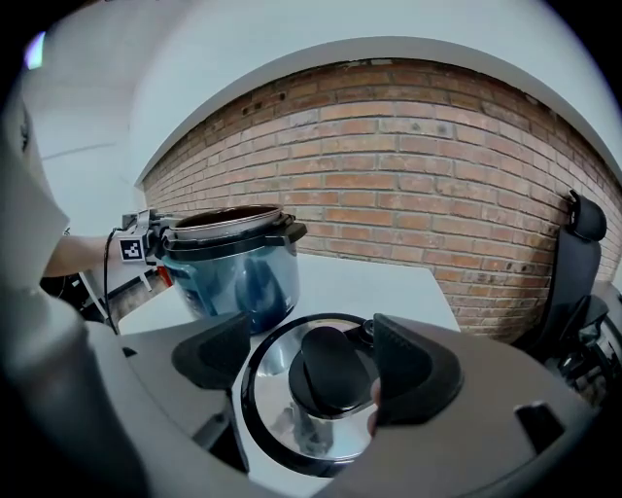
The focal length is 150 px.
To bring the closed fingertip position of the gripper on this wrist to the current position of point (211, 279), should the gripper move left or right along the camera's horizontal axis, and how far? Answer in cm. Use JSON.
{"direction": "left", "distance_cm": 12.7}

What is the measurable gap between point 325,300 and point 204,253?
27.3cm

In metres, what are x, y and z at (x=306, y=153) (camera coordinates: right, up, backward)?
(-0.012, 0.316, -0.472)

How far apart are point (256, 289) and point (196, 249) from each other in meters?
0.10

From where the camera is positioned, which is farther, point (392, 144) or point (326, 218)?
point (326, 218)

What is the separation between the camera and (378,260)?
50.1 cm

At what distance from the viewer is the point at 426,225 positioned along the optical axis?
0.40 m

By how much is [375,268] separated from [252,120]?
30.03 inches

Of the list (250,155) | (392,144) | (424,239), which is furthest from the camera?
(250,155)

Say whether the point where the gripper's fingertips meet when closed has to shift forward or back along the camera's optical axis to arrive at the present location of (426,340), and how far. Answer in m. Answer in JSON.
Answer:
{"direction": "back", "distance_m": 0.064}

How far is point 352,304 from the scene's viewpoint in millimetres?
316

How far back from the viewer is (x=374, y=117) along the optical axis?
0.35 meters

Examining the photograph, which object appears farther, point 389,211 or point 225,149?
point 225,149

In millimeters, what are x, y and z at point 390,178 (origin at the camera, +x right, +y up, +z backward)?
(248, 200, -403)

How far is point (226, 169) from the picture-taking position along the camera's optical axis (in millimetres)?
636

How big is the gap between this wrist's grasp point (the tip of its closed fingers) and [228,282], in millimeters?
133

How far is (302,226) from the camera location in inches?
9.42

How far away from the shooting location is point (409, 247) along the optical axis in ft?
1.46

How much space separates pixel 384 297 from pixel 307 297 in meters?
0.19

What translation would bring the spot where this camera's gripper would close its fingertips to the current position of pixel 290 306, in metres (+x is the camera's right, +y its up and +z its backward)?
(-0.033, -0.075, -0.173)

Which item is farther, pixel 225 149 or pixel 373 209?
pixel 225 149

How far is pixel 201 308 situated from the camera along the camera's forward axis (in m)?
0.18

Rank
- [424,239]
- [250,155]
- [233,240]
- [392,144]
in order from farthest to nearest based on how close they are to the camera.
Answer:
[250,155] → [424,239] → [392,144] → [233,240]

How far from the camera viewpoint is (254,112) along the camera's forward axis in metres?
0.48

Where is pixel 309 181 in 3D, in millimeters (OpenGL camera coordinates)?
(-2, 221, -504)

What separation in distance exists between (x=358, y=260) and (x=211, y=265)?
47.4cm

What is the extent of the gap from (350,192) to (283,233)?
34.9cm
